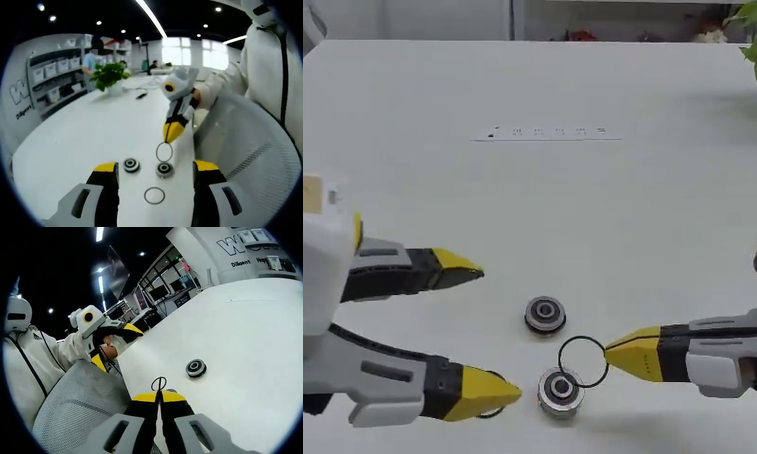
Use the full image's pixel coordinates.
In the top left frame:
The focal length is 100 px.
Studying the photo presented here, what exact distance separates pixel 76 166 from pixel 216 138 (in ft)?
1.403

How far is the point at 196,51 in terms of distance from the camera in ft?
12.820

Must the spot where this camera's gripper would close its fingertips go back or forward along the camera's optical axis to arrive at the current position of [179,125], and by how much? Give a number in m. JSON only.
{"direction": "forward", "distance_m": 0.096}

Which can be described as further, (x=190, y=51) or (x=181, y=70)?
(x=190, y=51)

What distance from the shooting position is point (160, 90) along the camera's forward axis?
2.819ft

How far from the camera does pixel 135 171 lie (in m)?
0.225

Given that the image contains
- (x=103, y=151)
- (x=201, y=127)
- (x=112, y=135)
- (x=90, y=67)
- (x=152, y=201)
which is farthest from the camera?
(x=90, y=67)

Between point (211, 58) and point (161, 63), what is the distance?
261.7 centimetres

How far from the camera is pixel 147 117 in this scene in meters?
0.458

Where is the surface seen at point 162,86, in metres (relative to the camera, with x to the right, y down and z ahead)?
(0.023, -0.080, 0.259)

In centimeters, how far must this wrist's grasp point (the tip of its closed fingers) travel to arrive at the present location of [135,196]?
13.6

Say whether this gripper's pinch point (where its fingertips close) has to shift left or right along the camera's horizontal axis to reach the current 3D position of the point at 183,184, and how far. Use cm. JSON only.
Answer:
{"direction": "right", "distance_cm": 6.5}

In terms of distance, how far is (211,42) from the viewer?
340.9 centimetres

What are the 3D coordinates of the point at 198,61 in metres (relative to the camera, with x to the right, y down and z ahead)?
(2.194, -2.713, 4.120)

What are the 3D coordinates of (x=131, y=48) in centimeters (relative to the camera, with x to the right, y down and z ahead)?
(-116.2, -356.6, 432.5)

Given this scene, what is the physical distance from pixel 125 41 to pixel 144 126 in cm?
469.8

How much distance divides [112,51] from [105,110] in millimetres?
3476

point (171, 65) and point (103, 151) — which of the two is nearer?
point (103, 151)

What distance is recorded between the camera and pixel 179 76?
23.5 centimetres

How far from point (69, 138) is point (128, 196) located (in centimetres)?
38.3

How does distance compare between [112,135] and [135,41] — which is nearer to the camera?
[112,135]

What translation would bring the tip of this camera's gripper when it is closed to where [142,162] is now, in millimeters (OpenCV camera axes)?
(-34, 67, 137)

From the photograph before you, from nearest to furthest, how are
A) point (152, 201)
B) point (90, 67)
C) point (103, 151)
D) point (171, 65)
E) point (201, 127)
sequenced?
point (152, 201) < point (103, 151) < point (201, 127) < point (90, 67) < point (171, 65)

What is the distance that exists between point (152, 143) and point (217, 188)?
0.276 metres

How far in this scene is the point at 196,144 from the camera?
1.034ft

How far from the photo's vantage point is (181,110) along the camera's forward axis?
0.230 m

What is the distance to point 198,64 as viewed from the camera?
4188 mm
